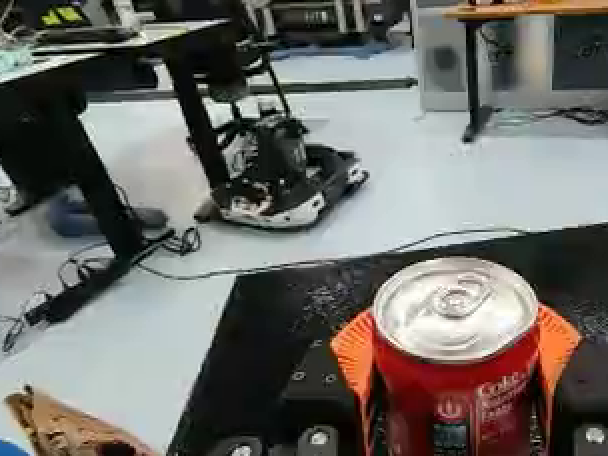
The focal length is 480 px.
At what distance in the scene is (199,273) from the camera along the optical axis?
80.63 inches

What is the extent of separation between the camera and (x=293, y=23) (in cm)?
543.0

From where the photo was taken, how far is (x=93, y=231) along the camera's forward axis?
2550 millimetres

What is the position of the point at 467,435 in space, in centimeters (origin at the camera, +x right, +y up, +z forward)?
(5.2, -6.8, 14.7)

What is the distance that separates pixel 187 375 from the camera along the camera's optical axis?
1.554 metres

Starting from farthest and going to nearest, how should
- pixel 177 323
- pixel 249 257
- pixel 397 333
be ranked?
pixel 249 257, pixel 177 323, pixel 397 333

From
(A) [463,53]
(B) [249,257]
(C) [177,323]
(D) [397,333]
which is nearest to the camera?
(D) [397,333]

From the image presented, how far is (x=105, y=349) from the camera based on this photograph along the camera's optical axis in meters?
1.769

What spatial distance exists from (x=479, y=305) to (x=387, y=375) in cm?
3.8

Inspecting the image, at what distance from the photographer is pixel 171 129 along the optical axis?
12.682 feet

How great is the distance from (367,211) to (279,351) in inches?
73.76

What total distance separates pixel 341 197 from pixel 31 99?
1191 mm

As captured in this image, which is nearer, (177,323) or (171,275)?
(177,323)

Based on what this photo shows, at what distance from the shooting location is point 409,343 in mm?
144

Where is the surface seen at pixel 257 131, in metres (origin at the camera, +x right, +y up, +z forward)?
(-0.181, 0.415, 2.226)

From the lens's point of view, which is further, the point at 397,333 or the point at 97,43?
the point at 97,43

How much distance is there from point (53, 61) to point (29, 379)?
0.993 meters

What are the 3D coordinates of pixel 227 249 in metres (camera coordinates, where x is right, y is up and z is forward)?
(-0.294, -0.090, 2.167)

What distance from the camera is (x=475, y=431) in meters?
0.145

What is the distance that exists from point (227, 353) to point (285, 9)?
5.551 meters

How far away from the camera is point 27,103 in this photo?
1.616 m

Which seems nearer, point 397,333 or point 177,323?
point 397,333

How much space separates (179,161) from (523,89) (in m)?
2.160
